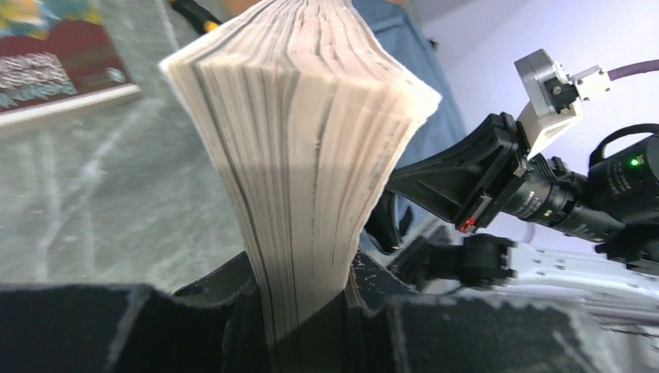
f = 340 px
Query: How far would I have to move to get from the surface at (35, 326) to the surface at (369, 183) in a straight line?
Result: 0.051m
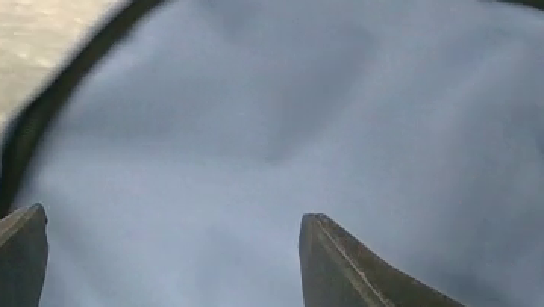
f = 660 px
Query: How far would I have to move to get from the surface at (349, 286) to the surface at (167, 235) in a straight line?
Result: 0.180m
